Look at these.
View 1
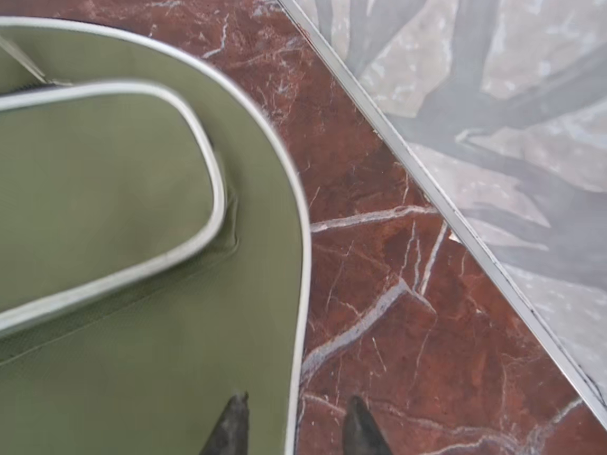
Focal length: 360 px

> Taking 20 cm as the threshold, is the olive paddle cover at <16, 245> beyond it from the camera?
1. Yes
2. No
2
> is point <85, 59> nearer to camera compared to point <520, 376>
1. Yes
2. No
1
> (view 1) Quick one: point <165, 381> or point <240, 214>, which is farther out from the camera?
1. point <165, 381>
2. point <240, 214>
2
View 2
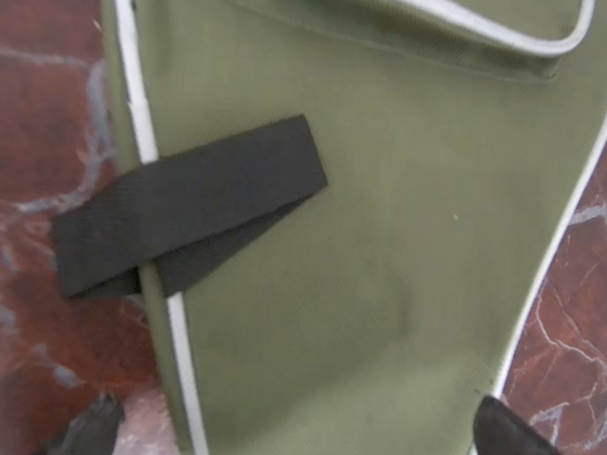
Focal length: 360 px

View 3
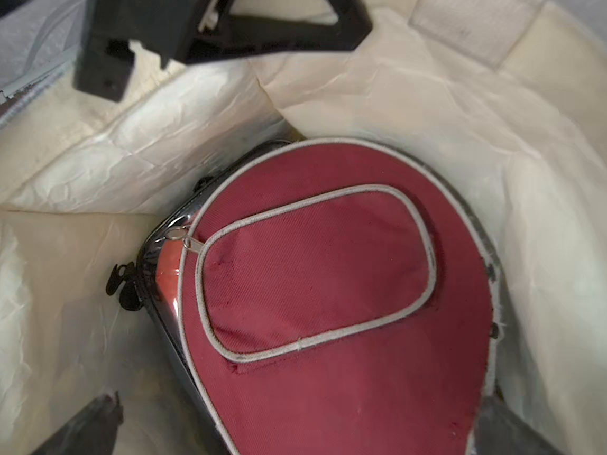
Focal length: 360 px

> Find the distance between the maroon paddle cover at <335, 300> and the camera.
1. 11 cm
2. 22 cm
2
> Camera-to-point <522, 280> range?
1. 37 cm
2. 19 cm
2
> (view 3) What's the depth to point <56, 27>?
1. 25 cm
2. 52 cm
2
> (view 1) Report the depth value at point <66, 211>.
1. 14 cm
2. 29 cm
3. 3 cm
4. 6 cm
1
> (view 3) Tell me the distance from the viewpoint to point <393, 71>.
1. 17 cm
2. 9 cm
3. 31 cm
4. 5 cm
1
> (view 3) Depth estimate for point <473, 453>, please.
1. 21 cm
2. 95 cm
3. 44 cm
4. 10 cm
1
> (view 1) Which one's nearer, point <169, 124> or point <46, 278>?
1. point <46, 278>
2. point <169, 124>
1
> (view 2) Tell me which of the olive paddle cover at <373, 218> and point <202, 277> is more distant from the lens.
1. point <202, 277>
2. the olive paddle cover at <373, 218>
2
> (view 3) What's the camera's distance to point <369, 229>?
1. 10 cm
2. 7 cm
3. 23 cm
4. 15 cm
3
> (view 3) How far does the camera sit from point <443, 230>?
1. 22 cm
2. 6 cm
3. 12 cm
1
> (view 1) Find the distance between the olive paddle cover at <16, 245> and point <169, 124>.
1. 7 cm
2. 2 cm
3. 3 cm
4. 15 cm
1
